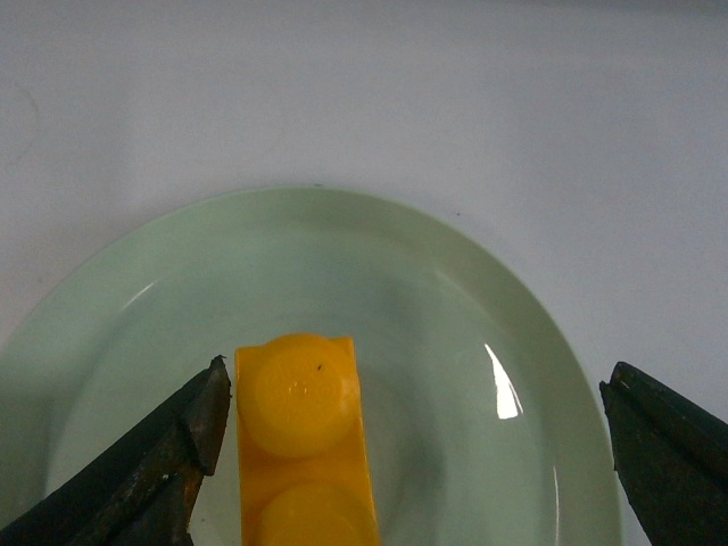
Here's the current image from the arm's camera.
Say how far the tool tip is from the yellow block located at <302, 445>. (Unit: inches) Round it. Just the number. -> 1
